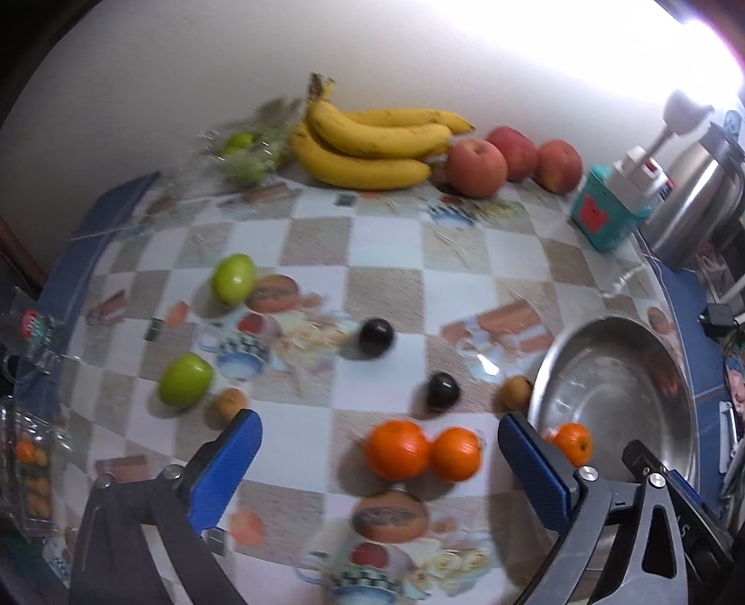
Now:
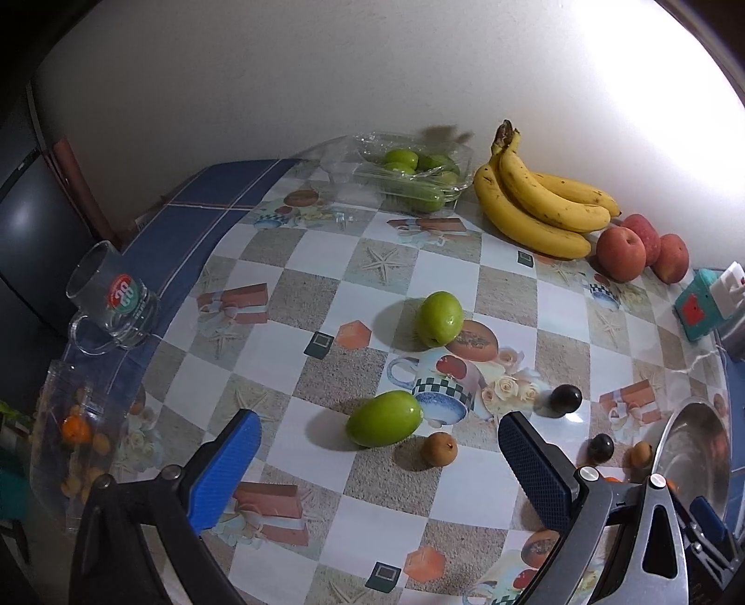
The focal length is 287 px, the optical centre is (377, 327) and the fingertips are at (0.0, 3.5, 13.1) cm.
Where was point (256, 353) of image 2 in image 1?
[117, 348]
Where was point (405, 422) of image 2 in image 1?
[193, 381]
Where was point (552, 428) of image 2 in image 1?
[369, 372]
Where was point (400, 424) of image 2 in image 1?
[189, 384]
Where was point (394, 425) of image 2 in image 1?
[184, 386]
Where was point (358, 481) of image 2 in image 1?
[181, 444]
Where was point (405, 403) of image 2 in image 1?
[191, 363]
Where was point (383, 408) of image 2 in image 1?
[174, 372]
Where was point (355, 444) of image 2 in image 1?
[174, 410]
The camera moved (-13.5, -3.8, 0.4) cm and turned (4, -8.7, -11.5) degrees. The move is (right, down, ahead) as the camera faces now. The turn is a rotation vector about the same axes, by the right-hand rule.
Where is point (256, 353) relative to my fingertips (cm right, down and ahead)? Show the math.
Same point in image 1: (117, 348)
Lens distortion: too large to triangulate
Depth by eye ≈ 25.0 cm
Right of the camera ≈ -11.3 cm
Down from the camera ≈ 2.4 cm
Offset = (right, down, depth) - fingertips = (-11.3, 2.4, 25.0) - (0.0, 3.5, 13.1) = (-11.3, -1.1, 11.9) cm
Would the fingertips close on that exact spot? no
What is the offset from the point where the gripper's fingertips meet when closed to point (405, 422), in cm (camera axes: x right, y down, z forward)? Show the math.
Same point in image 1: (193, 381)
Lens distortion: too large to triangulate
Depth by eye ≈ 18.8 cm
Right of the camera ≈ 1.9 cm
Down from the camera ≈ 6.5 cm
Offset = (right, down, depth) - fingertips = (1.9, 6.5, 18.8) - (0.0, 3.5, 13.1) = (1.9, 3.0, 5.7) cm
Would the fingertips close on that exact spot? no
